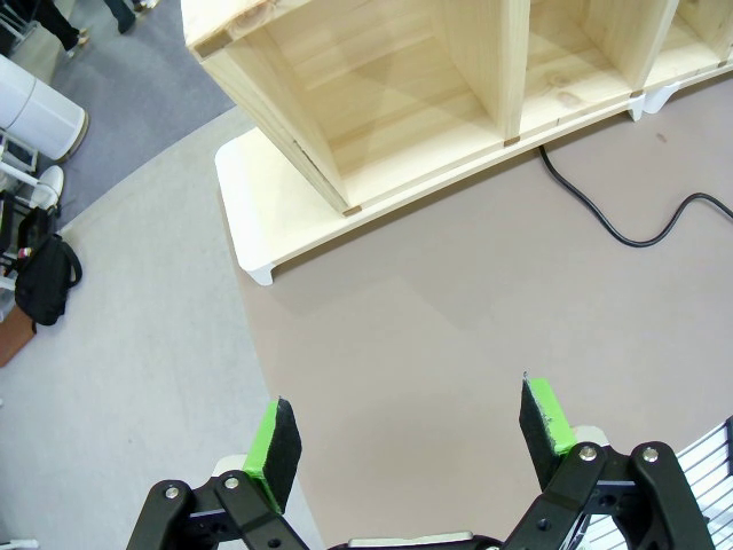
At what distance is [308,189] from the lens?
0.477 meters

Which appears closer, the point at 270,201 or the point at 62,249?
the point at 270,201

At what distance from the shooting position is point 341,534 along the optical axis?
43.3 cm

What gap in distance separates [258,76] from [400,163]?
0.215 m

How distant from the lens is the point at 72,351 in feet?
5.233

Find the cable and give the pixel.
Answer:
(629, 242)

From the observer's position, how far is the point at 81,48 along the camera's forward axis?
216.3cm

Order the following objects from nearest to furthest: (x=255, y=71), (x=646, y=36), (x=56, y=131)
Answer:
1. (x=255, y=71)
2. (x=646, y=36)
3. (x=56, y=131)

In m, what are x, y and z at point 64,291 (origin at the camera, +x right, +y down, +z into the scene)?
(-1.442, 0.049, 1.619)

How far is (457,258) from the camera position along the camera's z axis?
46.6cm

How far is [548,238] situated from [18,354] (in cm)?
256.7

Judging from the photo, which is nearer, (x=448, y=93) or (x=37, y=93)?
(x=448, y=93)

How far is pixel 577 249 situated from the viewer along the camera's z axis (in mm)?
433

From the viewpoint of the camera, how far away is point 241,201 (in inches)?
19.43

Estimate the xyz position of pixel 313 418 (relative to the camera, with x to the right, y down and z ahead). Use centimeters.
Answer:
(-6.3, 16.3, 47.1)

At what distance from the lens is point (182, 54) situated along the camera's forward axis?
1772 mm

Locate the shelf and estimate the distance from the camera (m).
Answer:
(436, 102), 0.439 m

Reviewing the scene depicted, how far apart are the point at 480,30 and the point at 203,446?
1.491m

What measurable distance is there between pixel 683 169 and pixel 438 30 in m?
0.362
